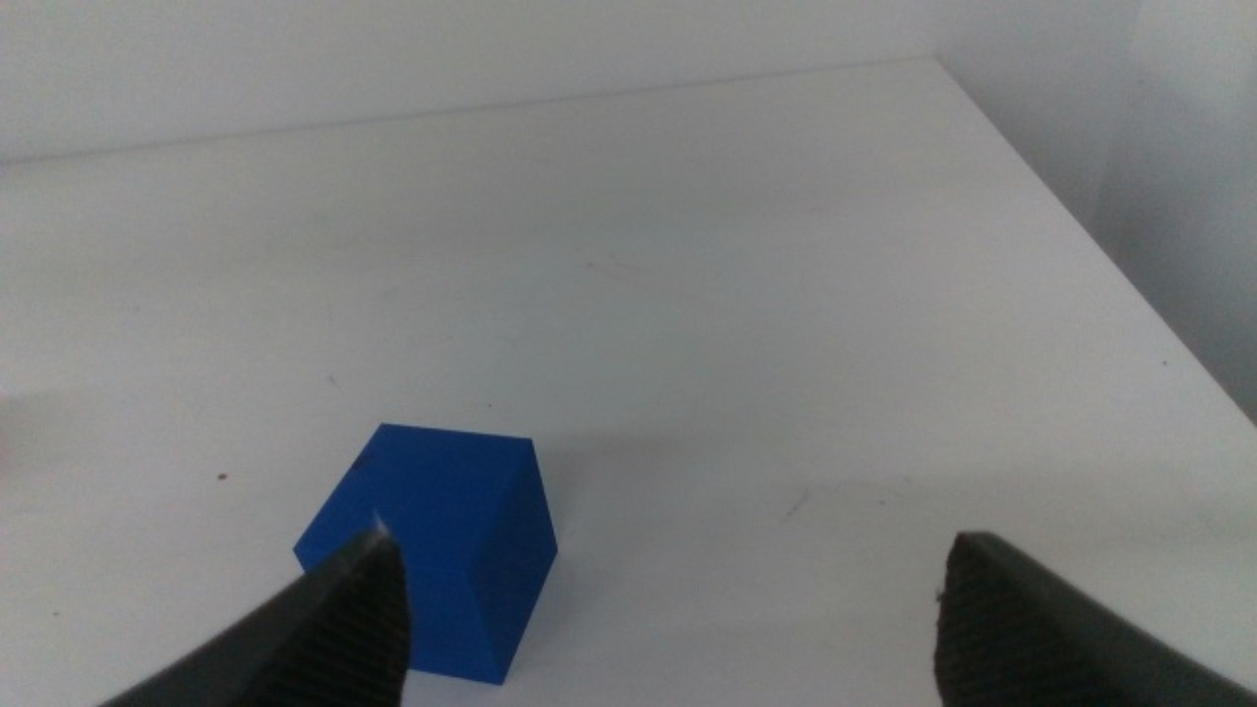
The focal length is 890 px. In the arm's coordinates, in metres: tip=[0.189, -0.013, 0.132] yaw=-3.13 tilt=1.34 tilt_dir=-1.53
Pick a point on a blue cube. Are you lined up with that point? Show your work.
Blue cube: pixel (433, 550)
Where the gripper would land if lowered vertically: below the picture
Offset right in the picture ≈ -0.063 m
Offset up in the picture ≈ 0.079 m
Picture right, in the arm's axes = (cos(yaw), sin(yaw)) = (cos(-3.13), sin(-3.13)) = (-1.000, -0.012)
Picture up, in the arm's axes = (-sin(yaw), cos(yaw)) = (0.012, -1.000)
Move = offset right * picture right + offset up * picture up = -0.063 * (-1.000, -0.012) + 0.079 * (0.012, -1.000) = (0.064, -0.078) m
Target = tip + move = (0.189, -0.013) + (0.064, -0.078) = (0.253, -0.091) m
Distance to move = sqrt(0.064^2 + (-0.078)^2) = 0.101 m
Lined up (within 0.02 m)? 0.101 >= 0.02, so no
